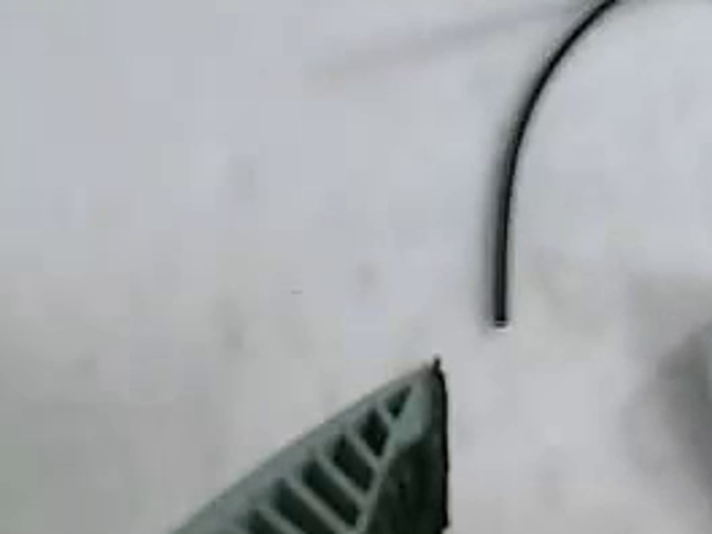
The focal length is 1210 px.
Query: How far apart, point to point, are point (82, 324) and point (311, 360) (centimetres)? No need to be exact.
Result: Approx. 5 centimetres
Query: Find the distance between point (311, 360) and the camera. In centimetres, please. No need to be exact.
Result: Approx. 26 centimetres
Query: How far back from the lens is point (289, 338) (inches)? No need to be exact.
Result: Approx. 10 inches
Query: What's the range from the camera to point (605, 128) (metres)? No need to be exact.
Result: Approx. 0.27 metres
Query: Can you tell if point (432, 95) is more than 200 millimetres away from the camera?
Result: Yes
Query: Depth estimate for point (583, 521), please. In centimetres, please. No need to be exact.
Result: Approx. 24 centimetres
